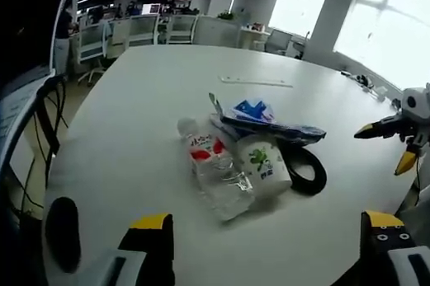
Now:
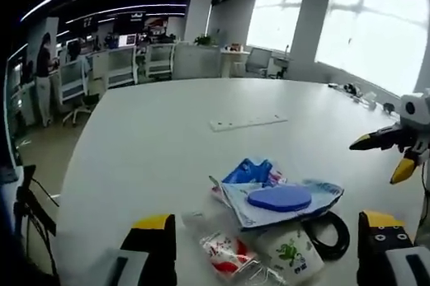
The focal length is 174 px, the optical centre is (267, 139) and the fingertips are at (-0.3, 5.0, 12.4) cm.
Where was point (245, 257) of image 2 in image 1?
[220, 151]
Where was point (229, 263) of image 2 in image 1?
[204, 152]
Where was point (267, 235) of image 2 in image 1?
[245, 140]
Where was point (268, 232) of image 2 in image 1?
[246, 138]
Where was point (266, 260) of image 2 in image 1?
[239, 165]
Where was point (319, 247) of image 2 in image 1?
[294, 177]
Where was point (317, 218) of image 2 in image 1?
[293, 145]
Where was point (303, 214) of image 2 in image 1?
[277, 130]
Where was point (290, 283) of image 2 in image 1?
[254, 191]
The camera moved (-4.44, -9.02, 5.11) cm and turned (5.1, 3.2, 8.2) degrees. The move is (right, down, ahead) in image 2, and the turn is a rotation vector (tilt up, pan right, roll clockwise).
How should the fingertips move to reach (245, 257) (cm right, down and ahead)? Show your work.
In image 1: (220, 151)
Lens distortion: too large to triangulate
Depth ≈ 16.3 cm
Right of the camera ≈ -2.4 cm
Down from the camera ≈ 13.4 cm
From the fingertips = (right, down, depth) − fingertips = (-2.4, 13.4, 16.3) − (-0.3, 5.0, 12.4) = (-2.1, 8.4, 3.9) cm
Is that point where the fingertips would close? no
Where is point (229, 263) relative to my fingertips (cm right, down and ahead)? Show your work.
In image 1: (204, 152)
Lens distortion: too large to triangulate
Depth ≈ 15.3 cm
Right of the camera ≈ -4.2 cm
Down from the camera ≈ 13.7 cm
From the fingertips = (right, down, depth) − fingertips = (-4.2, 13.7, 15.3) − (-0.3, 5.0, 12.4) = (-3.9, 8.7, 2.9) cm
Is that point where the fingertips would close? no
